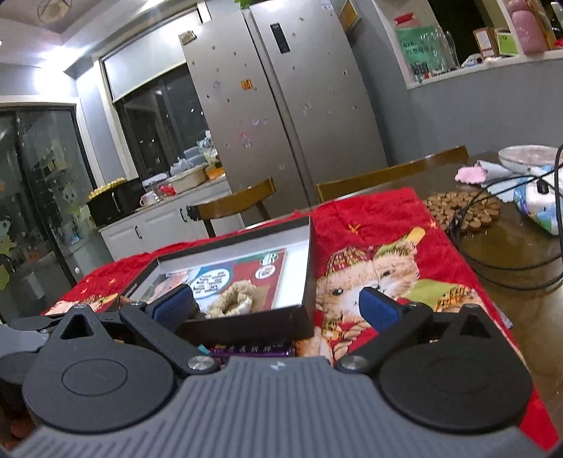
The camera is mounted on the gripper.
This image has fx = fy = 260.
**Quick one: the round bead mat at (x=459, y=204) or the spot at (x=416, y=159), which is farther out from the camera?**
Probably the spot at (x=416, y=159).

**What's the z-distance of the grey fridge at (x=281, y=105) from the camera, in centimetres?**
It's roughly 133.7 cm from the lens.

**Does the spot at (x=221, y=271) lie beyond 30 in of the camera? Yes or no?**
no

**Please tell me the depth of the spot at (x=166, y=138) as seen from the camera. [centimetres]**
I'd estimate 218.6 cm.

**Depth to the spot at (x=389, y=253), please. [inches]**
Roughly 11.6 in from the viewpoint.

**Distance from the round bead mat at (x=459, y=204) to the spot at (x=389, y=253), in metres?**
I get 0.193 m.

